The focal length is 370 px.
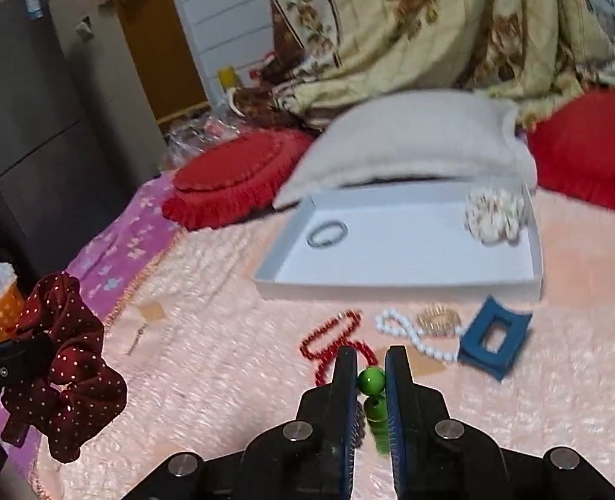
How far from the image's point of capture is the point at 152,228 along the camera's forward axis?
82.3cm

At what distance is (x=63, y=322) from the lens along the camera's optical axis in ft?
0.542

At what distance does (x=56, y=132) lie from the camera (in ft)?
4.193

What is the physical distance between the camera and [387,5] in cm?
86.7

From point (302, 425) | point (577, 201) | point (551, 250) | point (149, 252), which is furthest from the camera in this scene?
point (149, 252)

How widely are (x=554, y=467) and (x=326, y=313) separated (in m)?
0.365

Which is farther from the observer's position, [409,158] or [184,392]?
[409,158]

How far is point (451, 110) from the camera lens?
54.5cm

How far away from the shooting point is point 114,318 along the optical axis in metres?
0.562

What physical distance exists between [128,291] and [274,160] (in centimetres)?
36.0

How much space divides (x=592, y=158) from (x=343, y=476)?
0.568 m

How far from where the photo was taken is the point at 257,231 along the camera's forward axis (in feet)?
2.040

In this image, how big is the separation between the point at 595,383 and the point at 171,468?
0.323 m

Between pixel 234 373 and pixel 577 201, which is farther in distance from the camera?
pixel 577 201

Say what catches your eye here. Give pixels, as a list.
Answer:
- green bead bracelet [372, 381]
- white pearl strand [410, 333]
- red bead bracelet [329, 348]

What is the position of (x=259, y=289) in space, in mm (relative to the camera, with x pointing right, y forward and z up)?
(-61, 467, -50)

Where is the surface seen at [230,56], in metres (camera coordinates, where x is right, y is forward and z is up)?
(-0.325, 1.298, 0.752)

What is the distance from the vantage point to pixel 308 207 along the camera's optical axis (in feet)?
1.966
